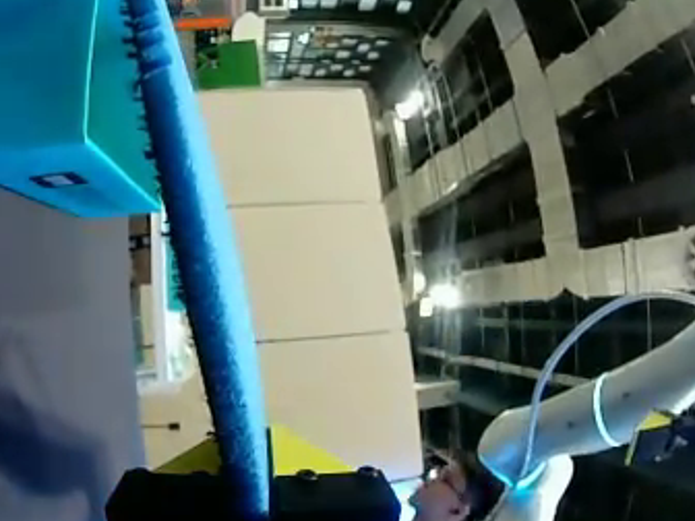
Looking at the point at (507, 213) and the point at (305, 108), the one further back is the point at (507, 213).
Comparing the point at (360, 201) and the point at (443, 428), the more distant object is the point at (443, 428).
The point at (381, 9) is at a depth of 9.53 m.
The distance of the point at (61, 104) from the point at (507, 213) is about 8.38 m.
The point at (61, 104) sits 0.28 m from the camera.
